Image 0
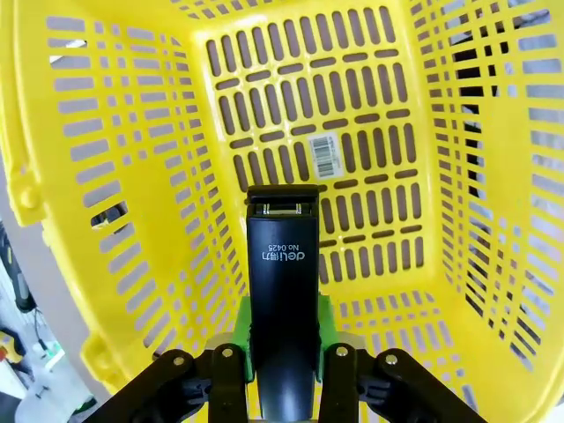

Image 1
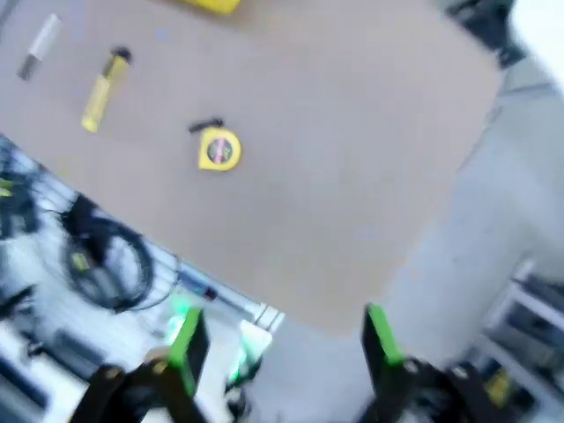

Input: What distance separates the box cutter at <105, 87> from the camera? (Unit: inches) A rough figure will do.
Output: 19 inches
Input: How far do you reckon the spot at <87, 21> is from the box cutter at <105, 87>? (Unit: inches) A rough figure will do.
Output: 6 inches
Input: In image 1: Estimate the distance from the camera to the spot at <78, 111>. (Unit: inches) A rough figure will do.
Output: 20 inches
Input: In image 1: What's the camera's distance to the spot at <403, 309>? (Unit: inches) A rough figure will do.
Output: 62 inches
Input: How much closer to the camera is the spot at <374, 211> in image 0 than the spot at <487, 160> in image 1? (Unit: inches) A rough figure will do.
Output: 45 inches
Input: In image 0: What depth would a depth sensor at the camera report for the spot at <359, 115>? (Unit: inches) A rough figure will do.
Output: 9 inches
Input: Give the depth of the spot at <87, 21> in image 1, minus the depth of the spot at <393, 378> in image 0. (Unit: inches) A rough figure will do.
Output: 14 inches
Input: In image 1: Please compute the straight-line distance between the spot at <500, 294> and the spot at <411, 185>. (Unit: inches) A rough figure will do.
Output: 61 inches
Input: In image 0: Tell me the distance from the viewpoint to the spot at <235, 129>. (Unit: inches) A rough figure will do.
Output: 9 inches
